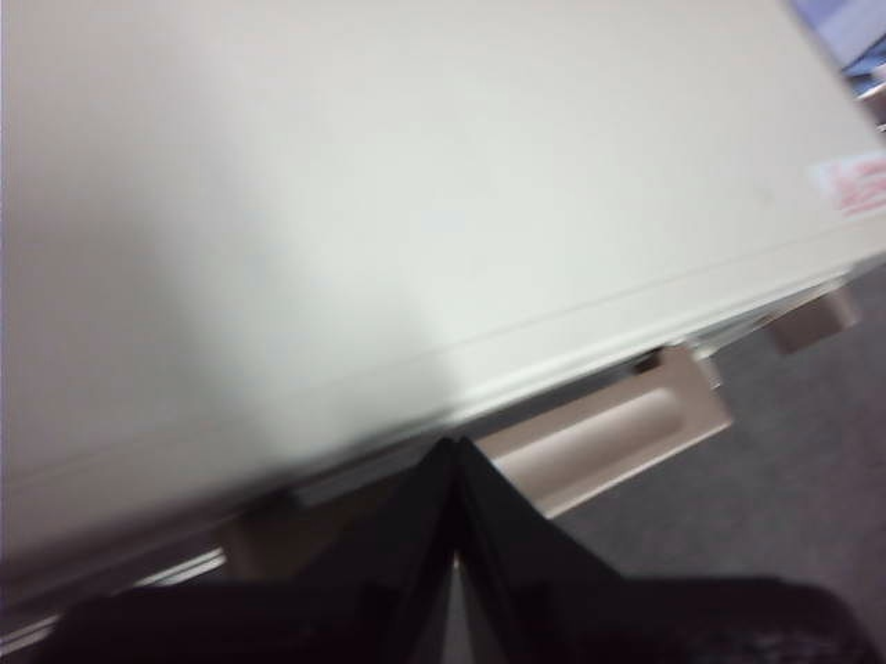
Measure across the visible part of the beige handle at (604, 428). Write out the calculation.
Real size ≈ 2.1 cm
Edge pixels: (588, 395), (628, 477)
Apparent size = sqrt((628 - 588)^2 + (477 - 395)^2) = 91 px
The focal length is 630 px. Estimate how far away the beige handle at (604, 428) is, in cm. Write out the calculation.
Distance from the camera = focal length * real size / apparent size = 630 * 2.1 / 91 = 14.5 cm
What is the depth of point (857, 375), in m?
0.510
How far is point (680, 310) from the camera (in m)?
0.162
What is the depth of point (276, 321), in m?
0.120
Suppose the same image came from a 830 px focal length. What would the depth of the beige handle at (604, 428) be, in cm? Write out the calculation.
Distance from the camera = focal length * real size / apparent size = 830 * 2.1 / 91 = 19.2 cm
